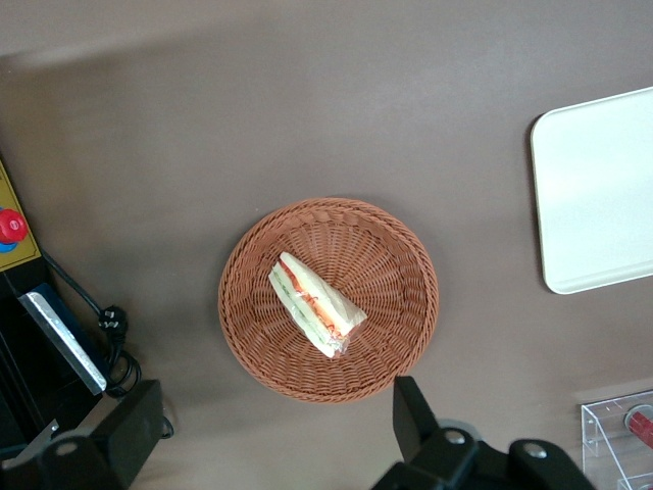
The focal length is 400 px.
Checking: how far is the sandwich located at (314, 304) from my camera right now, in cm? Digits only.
48.8
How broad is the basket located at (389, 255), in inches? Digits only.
11.5
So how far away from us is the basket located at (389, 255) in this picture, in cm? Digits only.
56.0
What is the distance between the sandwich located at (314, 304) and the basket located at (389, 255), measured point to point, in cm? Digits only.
13.9
